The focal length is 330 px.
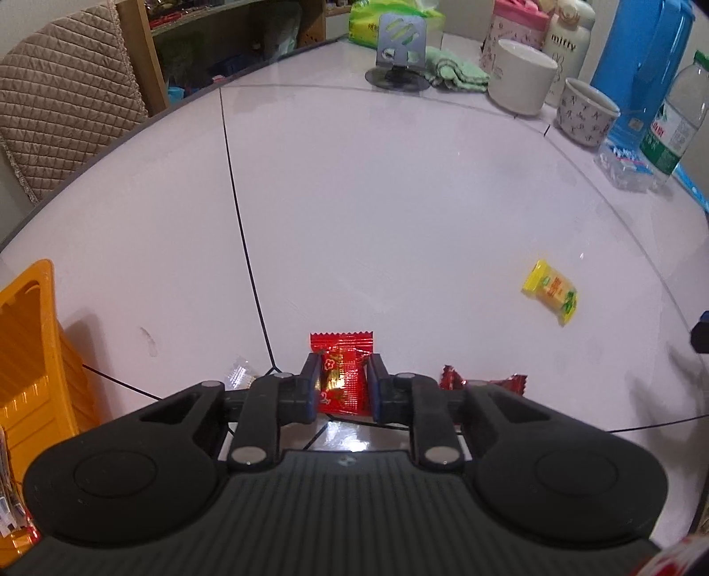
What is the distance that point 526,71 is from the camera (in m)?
0.296

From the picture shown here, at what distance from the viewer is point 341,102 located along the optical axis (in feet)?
1.135

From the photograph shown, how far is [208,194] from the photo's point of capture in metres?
0.259

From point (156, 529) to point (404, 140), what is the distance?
0.336m

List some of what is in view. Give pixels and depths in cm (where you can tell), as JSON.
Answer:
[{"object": "quilted chair", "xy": [62, 97]}, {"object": "clear-wrapped candy", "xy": [239, 372]}, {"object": "dark red packet", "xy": [512, 384]}, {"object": "orange basket", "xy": [31, 336]}, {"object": "white table", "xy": [399, 198], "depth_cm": 25.8}, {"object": "yellow packet", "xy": [552, 293], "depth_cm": 20.0}]

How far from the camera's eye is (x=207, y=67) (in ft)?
3.100

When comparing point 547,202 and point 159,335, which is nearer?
point 159,335

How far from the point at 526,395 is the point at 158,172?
0.363 m

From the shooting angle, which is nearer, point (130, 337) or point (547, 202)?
point (130, 337)

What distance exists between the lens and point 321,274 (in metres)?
0.218

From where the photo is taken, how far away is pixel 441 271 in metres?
0.222

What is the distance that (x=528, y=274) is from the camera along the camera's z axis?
22.2 cm

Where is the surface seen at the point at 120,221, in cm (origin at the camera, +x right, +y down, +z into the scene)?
(-20.2, -5.3, 24.4)

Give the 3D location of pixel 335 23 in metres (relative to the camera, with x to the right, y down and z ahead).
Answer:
(-0.036, -0.898, 0.897)

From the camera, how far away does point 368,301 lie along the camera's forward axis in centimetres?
20.8

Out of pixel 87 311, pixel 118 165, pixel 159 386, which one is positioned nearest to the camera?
pixel 159 386

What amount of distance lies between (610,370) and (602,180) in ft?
0.832

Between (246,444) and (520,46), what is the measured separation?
502 mm
